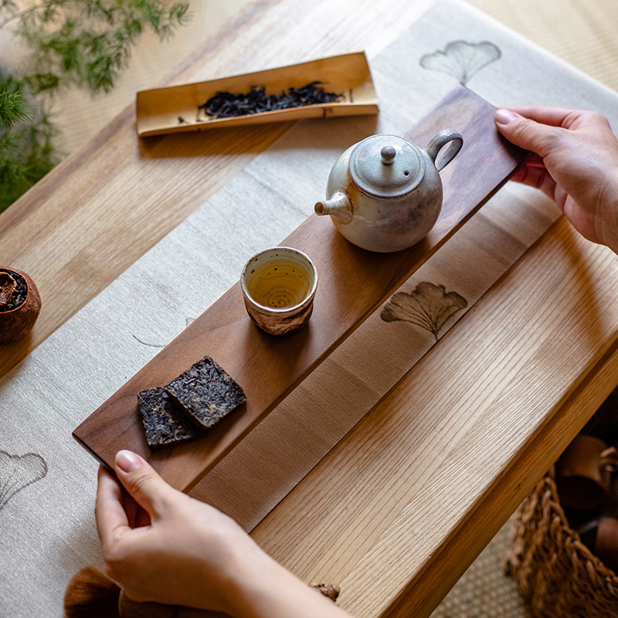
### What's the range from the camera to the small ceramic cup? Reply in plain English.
The small ceramic cup sits about 712 mm away.

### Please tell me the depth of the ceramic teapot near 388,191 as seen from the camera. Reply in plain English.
It's about 677 mm away.

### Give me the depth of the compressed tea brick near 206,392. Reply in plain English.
Approximately 678 mm.

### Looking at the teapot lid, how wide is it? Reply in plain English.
That'd be about 59 mm.

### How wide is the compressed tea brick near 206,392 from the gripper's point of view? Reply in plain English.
About 47 mm.

